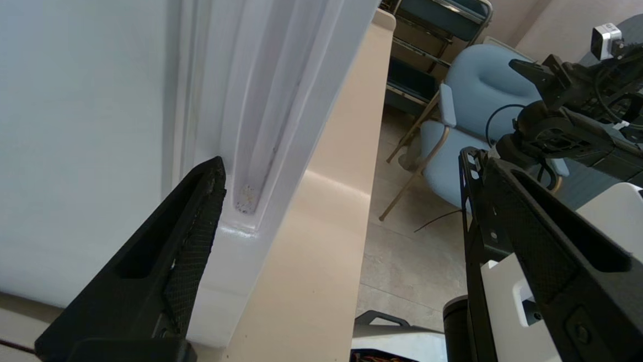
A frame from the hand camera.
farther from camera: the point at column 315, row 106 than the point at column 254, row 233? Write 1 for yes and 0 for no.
0
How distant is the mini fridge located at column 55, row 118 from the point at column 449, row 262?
Around 1834 mm.
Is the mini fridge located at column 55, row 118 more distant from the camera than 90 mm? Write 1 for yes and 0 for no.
1
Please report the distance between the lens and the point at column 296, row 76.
Around 104 mm.
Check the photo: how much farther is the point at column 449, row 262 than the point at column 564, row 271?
Around 1669 mm.
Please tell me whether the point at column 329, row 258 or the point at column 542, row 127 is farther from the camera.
The point at column 542, row 127.
